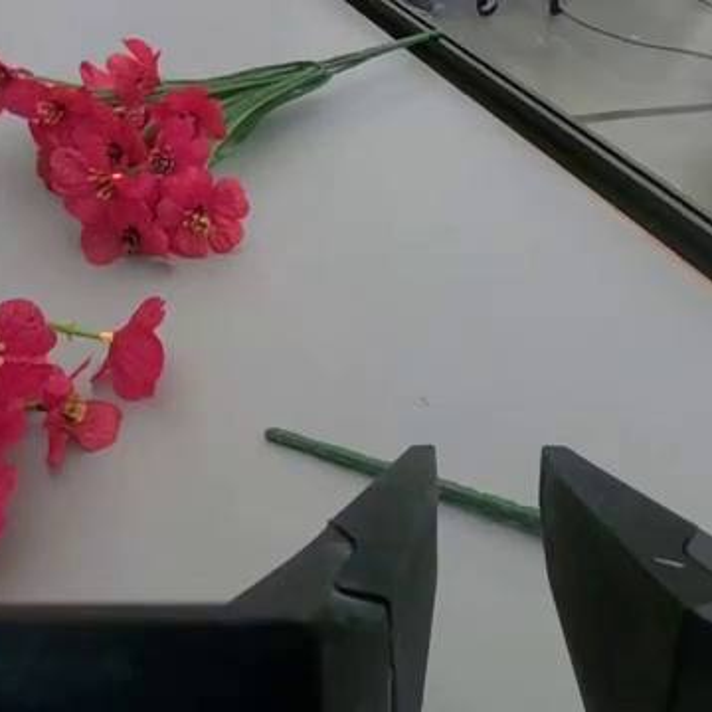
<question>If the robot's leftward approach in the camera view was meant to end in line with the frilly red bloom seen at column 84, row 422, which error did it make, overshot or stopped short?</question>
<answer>Stopped short.</answer>
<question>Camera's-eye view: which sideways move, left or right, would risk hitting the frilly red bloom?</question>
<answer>Left.</answer>
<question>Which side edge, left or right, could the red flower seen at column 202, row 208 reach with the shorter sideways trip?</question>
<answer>Left.</answer>
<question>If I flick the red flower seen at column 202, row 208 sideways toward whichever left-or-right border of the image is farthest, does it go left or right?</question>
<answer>Right.</answer>
